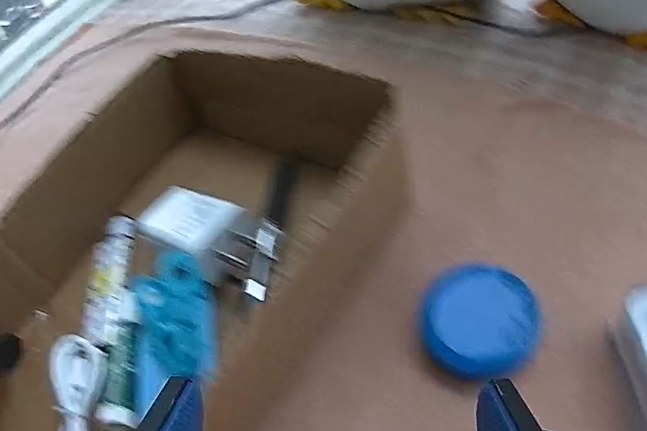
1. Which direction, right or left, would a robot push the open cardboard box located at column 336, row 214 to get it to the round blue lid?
right
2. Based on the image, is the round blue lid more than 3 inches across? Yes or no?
no
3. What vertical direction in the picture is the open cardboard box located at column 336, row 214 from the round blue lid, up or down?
up
